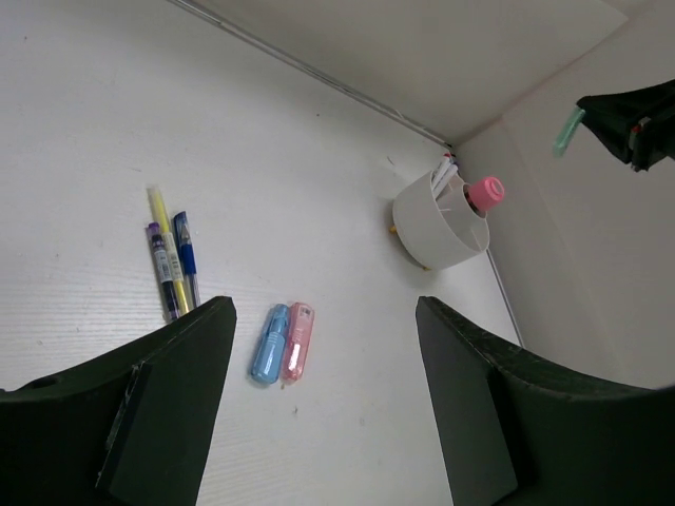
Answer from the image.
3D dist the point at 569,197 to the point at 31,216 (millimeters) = 869
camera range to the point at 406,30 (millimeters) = 683
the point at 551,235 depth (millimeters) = 845
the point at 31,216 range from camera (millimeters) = 312
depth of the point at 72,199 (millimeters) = 338
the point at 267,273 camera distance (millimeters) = 446
